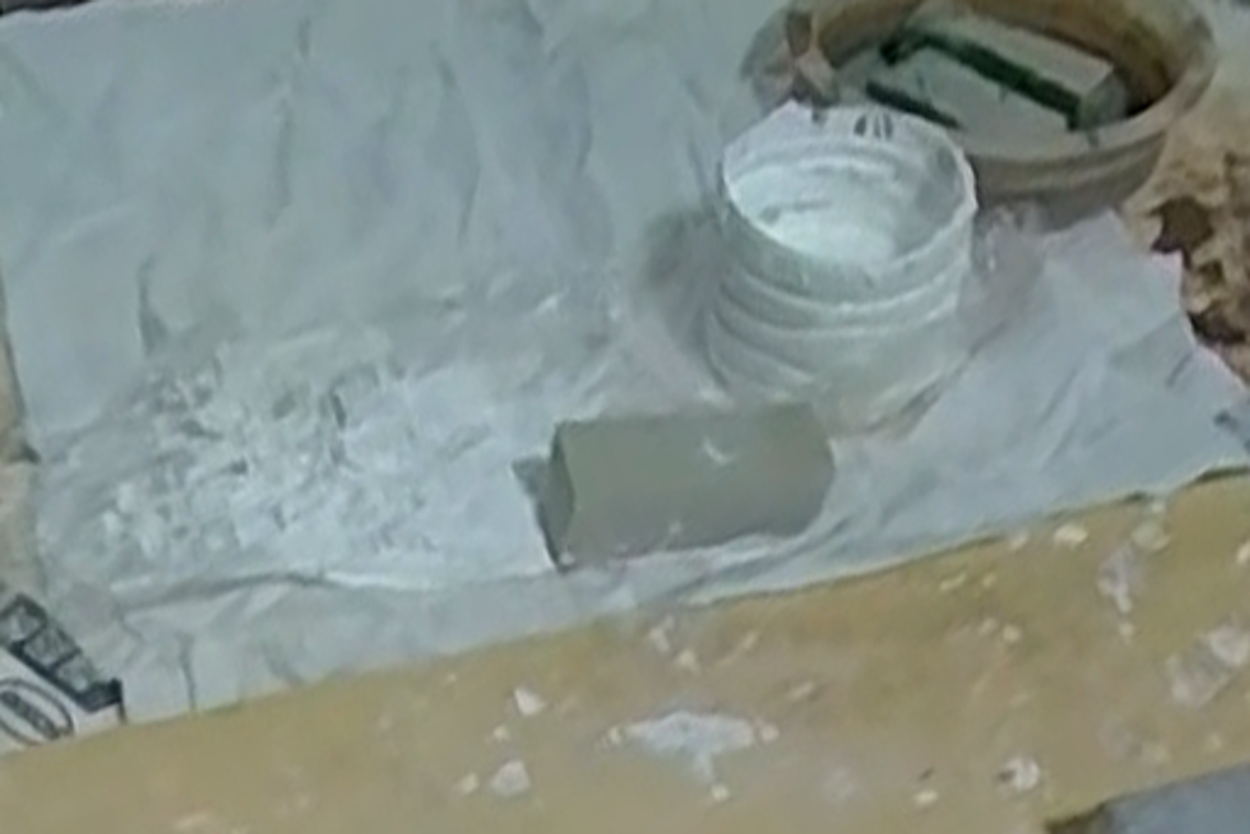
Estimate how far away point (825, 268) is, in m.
0.505
